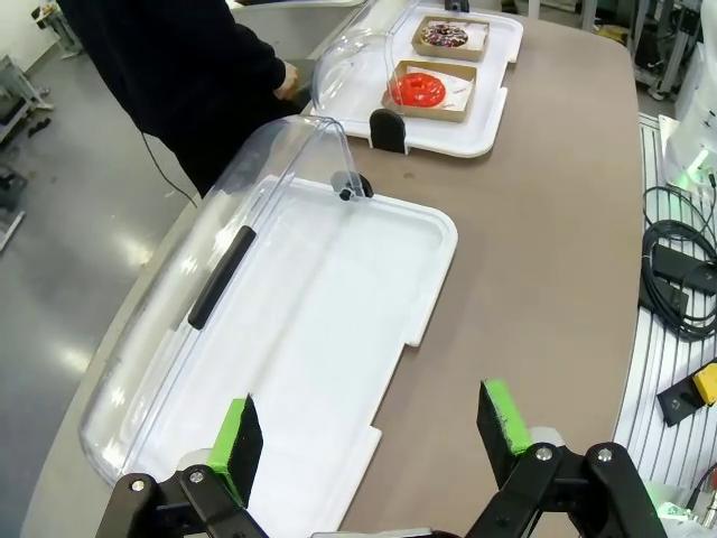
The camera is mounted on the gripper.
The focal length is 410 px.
What's the distance from my viewpoint to the spot at pixel (67, 191)? Reply in plain English.
It's roughly 225.8 centimeters from the lens.
how far away is the spot at pixel (525, 64) from the spot at pixel (67, 191)
Reply in plain English.
About 282.5 centimeters apart.
How far is the spot at pixel (89, 407) away from the spot at pixel (440, 169)? Reply in plain English.
Approximately 53.8 centimeters.
depth from camera for the spot at pixel (271, 254)
Reply in plain English.
I'd say 54.9 centimeters.
The spot at pixel (388, 395) and the spot at pixel (577, 122): distance? Reply in plain English.
Somewhere around 53.8 centimeters.
which of the spot at pixel (525, 64) and the spot at pixel (440, 169) does the camera see from farther away
Reply in plain English.
My answer is the spot at pixel (525, 64).
Give the depth of the spot at pixel (89, 407) relative to the camera. Reply in plain English.
The depth is 30.8 centimeters.
Depth of the spot at pixel (577, 122) from the viewer? Reply in plain English.
Looks like 58.4 centimeters.
